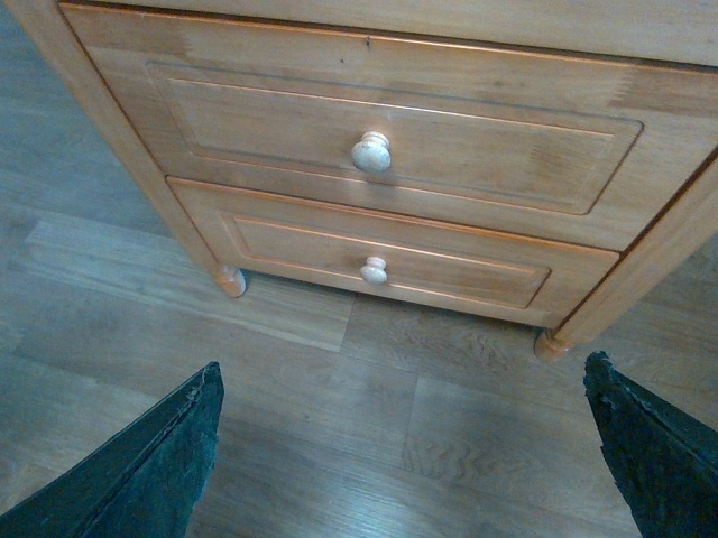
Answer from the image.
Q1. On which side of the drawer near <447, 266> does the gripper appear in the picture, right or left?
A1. Left

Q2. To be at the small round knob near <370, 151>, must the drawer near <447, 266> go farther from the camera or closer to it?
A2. Closer

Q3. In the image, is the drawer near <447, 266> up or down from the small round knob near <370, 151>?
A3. Down

